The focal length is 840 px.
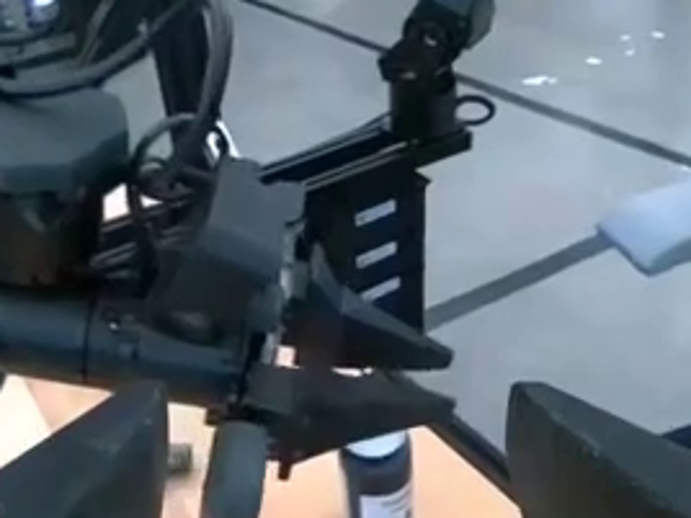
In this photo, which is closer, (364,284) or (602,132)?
(364,284)

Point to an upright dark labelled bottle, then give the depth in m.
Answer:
(377, 506), 0.389 m

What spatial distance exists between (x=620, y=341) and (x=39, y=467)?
1.926 meters

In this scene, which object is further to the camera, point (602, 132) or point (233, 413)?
point (602, 132)

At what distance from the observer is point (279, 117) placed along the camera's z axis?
3.101 metres

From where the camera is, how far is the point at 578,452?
88 millimetres

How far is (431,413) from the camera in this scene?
1.186 feet

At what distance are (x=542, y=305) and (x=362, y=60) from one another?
1865 mm

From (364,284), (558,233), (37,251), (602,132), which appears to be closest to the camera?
(37,251)

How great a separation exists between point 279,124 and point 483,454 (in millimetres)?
2633

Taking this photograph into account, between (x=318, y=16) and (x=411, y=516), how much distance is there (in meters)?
3.947

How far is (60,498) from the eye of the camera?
71 millimetres

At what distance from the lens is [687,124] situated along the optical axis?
9.295ft

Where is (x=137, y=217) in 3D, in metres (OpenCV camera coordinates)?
(-0.082, -0.016, 0.324)

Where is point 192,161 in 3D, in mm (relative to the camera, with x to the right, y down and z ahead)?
(-61, -39, 329)

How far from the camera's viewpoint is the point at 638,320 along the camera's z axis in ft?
6.406

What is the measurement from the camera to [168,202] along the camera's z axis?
1.063 ft

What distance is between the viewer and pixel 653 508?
0.075 metres
